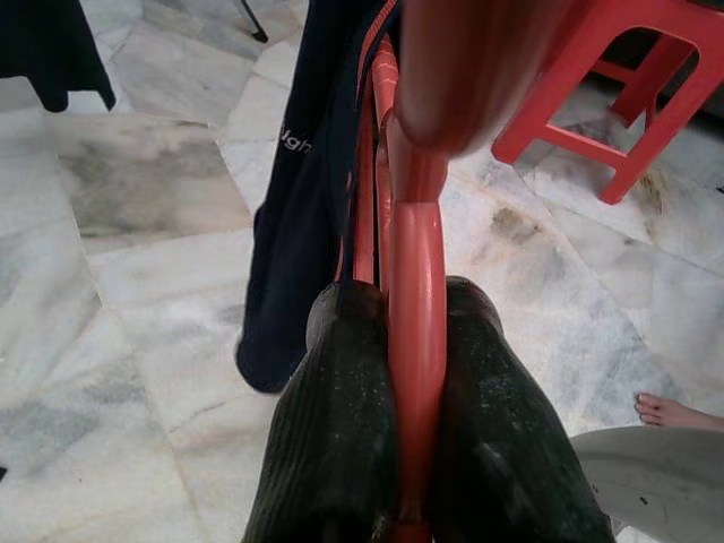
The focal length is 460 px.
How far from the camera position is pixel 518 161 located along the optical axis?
1.172m

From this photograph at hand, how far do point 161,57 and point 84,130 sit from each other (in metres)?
0.275

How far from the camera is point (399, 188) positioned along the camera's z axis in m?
0.070

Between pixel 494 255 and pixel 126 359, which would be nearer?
pixel 126 359

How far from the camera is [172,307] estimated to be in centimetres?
83.6

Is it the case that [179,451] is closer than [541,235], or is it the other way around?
[179,451]

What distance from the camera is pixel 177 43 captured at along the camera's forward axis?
113.0cm

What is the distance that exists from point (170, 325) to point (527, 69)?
33.65 inches

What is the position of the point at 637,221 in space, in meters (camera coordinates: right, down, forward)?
(0.676, -0.124, 1.135)

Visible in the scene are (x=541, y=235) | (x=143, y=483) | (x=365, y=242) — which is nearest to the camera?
(x=365, y=242)

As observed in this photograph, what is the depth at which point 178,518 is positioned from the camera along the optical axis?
699mm

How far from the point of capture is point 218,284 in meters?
0.870

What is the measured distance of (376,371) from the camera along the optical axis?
6.2 centimetres

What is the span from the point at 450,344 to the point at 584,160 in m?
1.311

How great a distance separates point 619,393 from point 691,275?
0.394 meters

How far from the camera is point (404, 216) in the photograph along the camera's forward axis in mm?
70

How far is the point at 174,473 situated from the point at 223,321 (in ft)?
0.857

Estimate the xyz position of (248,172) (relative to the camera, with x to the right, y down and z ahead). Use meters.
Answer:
(-0.259, -0.214, 0.992)

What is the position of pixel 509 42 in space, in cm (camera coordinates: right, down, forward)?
(1.9, -3.0, 6.1)

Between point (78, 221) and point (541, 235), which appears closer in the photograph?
point (78, 221)

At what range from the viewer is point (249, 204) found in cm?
95.8

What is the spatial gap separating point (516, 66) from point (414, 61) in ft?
0.049

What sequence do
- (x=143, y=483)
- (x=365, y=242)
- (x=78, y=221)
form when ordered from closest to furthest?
(x=365, y=242), (x=143, y=483), (x=78, y=221)
